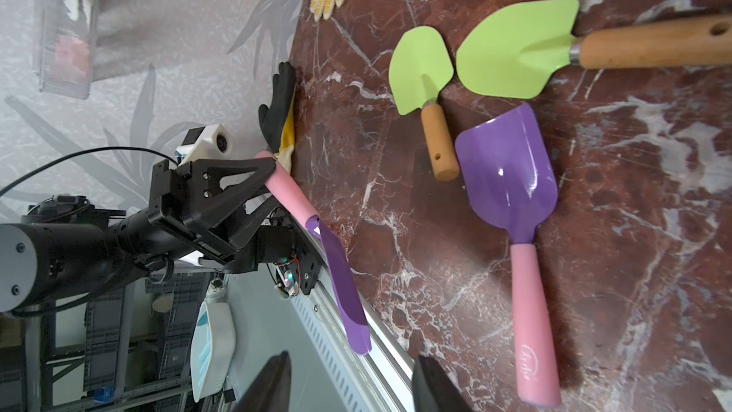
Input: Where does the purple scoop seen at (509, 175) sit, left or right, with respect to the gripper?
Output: Right
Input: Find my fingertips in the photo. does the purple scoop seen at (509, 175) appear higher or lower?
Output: Higher
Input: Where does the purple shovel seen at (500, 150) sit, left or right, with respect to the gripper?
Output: Right
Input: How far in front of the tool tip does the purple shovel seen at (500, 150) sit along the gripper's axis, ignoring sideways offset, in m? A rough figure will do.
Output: 0.17 metres
